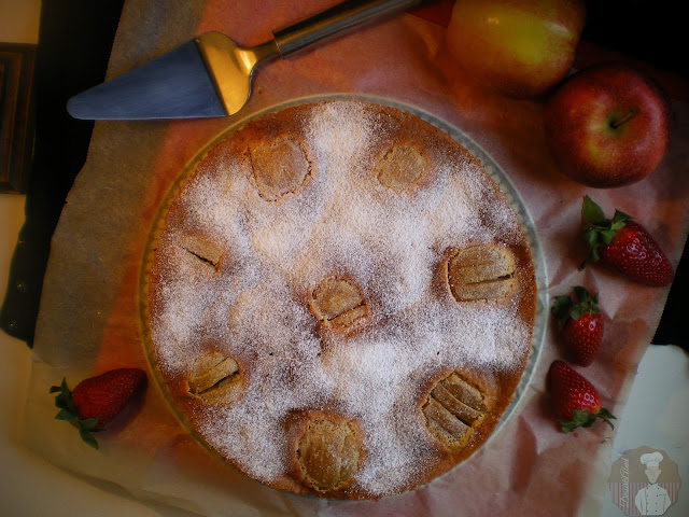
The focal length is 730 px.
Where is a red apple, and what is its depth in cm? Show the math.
Position in the image: (607, 125)
Edges: (552, 155), (663, 95)
Size in the image = √((663 - 552)² + (155 - 95)²) = 126 px
Real size ≈ 7.4 cm
Depth = focal length · real size / size in the image = 730 · 7.4 / 126 = 42.9 cm
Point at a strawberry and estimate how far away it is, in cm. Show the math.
Position in the image: (97, 400)
Edges: (57, 419), (145, 374)
Size in the image = √((145 - 57)² + (419 - 374)²) = 99 px
Real size ≈ 6.2 cm
Depth = focal length · real size / size in the image = 730 · 6.2 / 99 = 45.7 cm
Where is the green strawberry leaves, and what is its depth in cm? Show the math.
Position in the image: (73, 414)
Edges: (53, 386), (97, 448)
Size in the image = √((97 - 53)² + (448 - 386)²) = 76 px
Real size ≈ 4.7 cm
Depth = focal length · real size / size in the image = 730 · 4.7 / 76 = 45.1 cm
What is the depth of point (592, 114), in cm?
42.7
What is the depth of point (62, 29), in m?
0.48
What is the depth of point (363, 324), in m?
0.44
